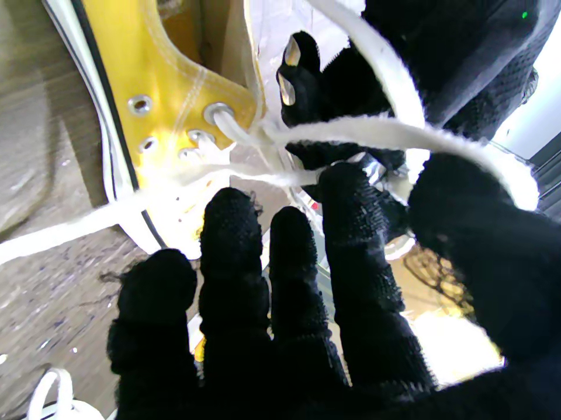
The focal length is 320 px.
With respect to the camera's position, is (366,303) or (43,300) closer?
(366,303)

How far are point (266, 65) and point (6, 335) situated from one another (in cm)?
27.7

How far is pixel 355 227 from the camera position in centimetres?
9.9

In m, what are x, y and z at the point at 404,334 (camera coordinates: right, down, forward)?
(0.038, 0.038, 0.096)

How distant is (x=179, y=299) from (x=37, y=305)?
0.511 ft

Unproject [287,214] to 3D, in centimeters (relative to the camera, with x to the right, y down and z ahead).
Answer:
(0.3, 0.2, 12.3)

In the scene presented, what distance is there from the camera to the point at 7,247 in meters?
0.149

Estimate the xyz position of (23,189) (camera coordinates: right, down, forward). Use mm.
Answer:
(-114, -9, 142)

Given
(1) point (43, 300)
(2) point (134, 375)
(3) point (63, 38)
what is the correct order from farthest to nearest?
(1) point (43, 300), (3) point (63, 38), (2) point (134, 375)

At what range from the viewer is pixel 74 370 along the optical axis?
0.268 m

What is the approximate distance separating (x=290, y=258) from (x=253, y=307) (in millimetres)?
25

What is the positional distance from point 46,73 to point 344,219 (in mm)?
127

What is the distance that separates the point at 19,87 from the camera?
0.393 feet

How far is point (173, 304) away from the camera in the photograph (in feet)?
0.294

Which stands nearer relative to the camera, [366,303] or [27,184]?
[366,303]

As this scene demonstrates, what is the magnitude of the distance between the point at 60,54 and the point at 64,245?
0.347ft

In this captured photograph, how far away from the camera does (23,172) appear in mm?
138

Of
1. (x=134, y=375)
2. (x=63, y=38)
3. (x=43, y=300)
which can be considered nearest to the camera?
(x=134, y=375)

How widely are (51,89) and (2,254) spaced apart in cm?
8.0

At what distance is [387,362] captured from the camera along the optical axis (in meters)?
0.091

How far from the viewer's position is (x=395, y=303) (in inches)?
3.93

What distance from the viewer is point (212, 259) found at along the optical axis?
9.9cm

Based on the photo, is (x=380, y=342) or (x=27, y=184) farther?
(x=27, y=184)
